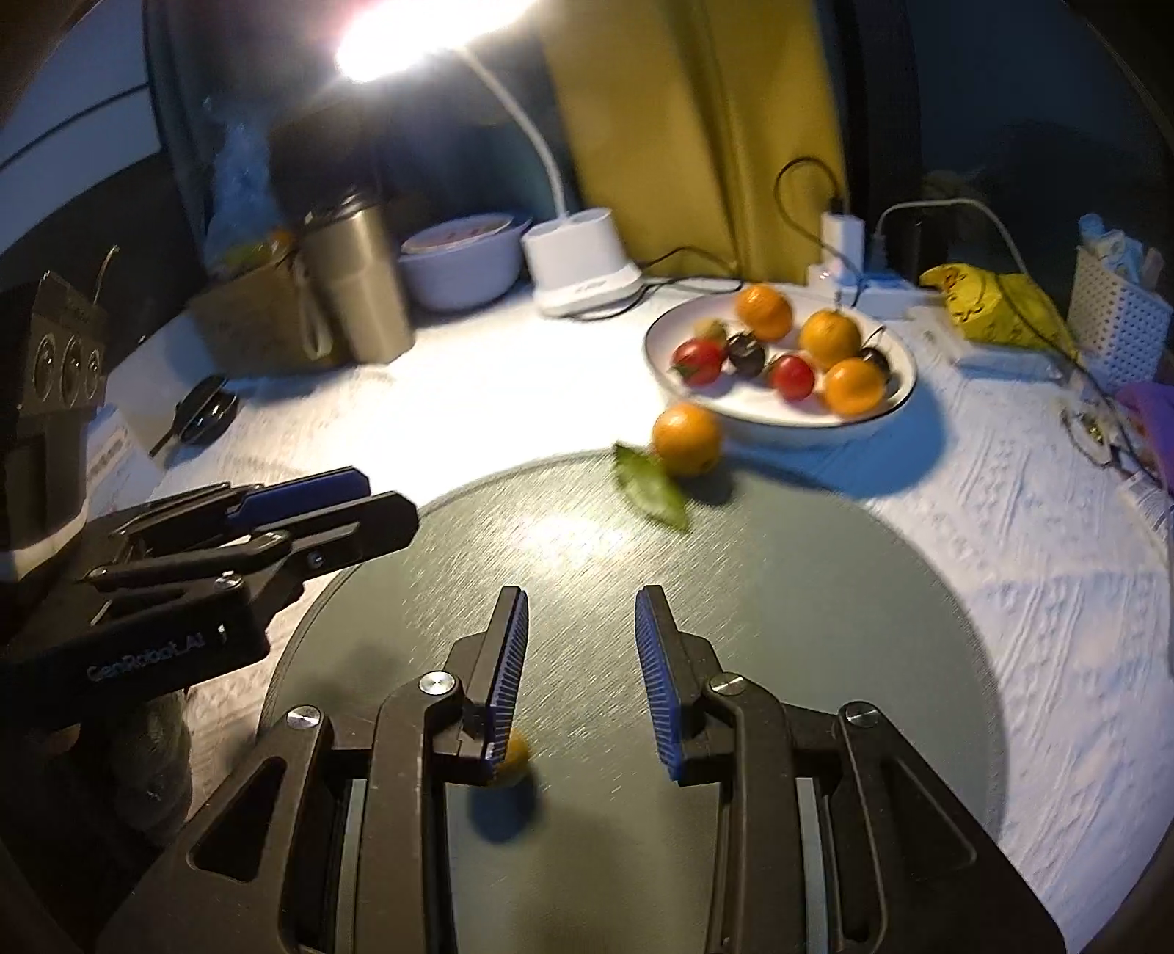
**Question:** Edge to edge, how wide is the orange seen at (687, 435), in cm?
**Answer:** 3.3 cm

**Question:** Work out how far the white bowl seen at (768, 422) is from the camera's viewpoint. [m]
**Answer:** 0.201 m

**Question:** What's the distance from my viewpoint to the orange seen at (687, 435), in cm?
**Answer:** 20.5 cm

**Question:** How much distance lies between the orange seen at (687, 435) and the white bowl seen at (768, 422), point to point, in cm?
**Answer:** 4.0 cm

